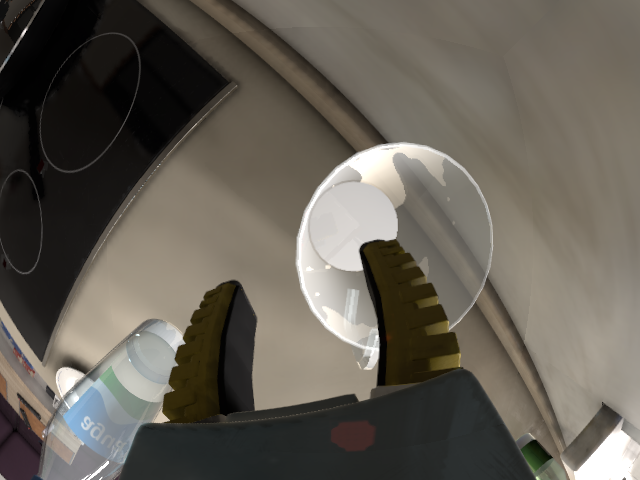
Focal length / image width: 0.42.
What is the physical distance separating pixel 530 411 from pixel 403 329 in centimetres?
56.5

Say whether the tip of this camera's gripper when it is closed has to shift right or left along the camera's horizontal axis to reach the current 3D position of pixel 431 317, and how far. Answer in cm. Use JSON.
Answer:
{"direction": "right", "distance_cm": 4.0}

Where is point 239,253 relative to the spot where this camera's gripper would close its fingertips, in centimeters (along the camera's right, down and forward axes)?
(-6.9, -1.3, 11.4)

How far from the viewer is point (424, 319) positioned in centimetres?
7.3

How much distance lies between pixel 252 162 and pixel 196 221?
78 millimetres

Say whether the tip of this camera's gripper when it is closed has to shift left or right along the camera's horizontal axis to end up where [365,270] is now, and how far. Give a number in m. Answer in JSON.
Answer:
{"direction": "right", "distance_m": 0.028}

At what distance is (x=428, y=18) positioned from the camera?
2.86 inches

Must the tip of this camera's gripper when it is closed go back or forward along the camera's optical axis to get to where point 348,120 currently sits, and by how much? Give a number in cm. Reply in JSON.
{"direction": "forward", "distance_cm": 6.2}

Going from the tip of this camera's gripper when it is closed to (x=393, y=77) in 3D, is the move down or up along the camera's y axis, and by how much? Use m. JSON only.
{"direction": "up", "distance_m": 0.114}

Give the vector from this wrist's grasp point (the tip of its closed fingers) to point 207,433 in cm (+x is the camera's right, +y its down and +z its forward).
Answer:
(-1.6, 1.4, -9.5)

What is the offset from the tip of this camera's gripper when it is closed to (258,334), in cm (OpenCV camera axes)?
(-5.6, 7.3, 12.8)

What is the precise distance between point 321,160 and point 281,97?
0.241 feet

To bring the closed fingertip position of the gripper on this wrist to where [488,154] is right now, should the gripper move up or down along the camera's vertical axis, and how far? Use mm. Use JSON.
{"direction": "up", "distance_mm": 68}

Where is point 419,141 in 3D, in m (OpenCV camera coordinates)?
(0.065, -0.064, 0.161)

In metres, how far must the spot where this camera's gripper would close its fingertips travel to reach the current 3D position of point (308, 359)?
0.172

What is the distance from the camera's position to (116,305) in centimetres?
24.9

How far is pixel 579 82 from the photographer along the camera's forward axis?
0.140ft

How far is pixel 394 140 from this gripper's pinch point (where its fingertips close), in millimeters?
131

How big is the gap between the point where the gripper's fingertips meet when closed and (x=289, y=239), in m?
0.121

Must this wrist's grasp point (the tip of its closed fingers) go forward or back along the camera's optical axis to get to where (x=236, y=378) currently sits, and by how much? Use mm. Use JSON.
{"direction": "back", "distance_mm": 52}
